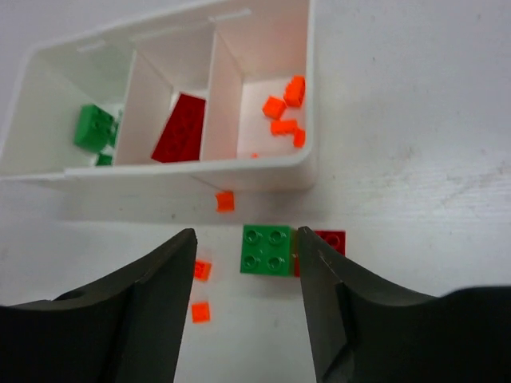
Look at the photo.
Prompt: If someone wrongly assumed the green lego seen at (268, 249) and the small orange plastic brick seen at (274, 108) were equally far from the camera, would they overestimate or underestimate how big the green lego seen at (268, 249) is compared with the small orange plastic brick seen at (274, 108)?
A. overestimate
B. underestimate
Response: A.

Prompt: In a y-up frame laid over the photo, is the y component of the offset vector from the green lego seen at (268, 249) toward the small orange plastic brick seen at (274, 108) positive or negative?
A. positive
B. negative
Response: A.

